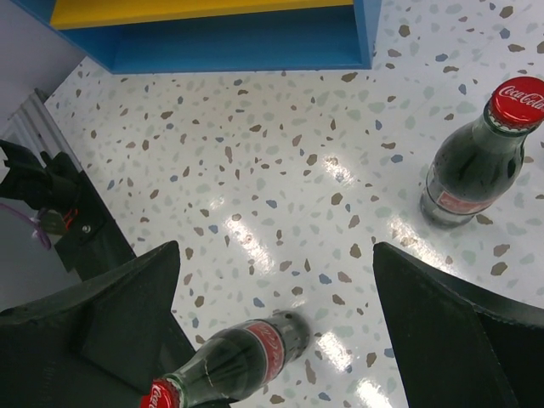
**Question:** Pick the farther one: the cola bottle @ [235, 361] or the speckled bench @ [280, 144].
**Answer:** Looks like the speckled bench.

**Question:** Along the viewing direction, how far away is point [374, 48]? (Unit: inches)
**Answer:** It's 19.4 inches away.

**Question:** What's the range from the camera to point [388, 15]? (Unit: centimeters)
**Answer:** I'd estimate 50.3 centimeters.

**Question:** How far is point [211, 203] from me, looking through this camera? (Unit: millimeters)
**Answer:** I'd say 539 millimeters.

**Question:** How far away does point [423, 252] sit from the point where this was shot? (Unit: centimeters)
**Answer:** About 42.6 centimeters.

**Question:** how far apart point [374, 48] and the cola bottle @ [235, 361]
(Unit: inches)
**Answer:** Roughly 18.1 inches.

